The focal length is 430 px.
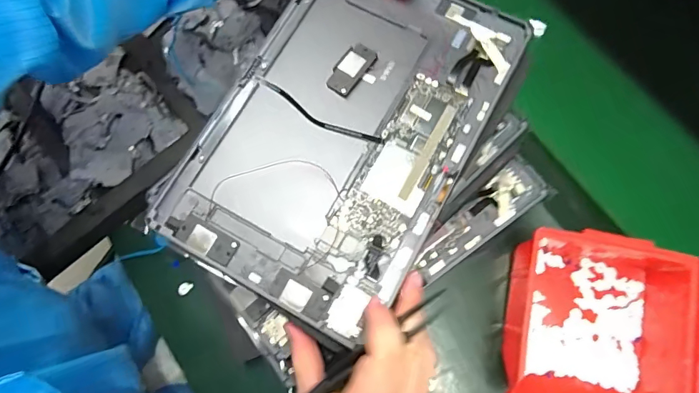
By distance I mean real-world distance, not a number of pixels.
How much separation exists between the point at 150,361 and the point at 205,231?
23.4 centimetres

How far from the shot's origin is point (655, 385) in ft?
1.16

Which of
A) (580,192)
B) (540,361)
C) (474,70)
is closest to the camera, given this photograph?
(474,70)

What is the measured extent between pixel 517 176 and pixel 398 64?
13.7cm

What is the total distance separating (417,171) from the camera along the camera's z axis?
0.29 meters

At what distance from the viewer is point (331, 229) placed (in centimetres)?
28.3

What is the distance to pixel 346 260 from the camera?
0.28 m

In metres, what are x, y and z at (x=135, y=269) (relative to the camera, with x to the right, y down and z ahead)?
(-0.199, 0.067, 0.398)

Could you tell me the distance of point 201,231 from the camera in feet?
0.93

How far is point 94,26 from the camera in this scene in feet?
0.99

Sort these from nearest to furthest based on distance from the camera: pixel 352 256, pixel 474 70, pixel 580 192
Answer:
1. pixel 352 256
2. pixel 474 70
3. pixel 580 192

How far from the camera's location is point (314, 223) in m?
0.28

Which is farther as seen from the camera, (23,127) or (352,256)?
(23,127)

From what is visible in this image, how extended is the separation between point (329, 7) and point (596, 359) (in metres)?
0.35

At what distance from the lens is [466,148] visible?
294 mm

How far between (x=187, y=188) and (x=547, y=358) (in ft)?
1.03

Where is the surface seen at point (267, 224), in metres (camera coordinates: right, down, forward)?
(-0.054, 0.019, 0.285)

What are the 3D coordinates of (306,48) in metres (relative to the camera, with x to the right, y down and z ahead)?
(-0.031, -0.108, 0.314)

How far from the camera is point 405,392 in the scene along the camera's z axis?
230 mm

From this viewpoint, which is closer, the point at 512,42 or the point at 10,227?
the point at 512,42

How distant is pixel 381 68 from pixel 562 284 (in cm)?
24.1

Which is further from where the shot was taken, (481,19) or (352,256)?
(481,19)

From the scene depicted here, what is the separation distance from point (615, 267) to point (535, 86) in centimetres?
18.6
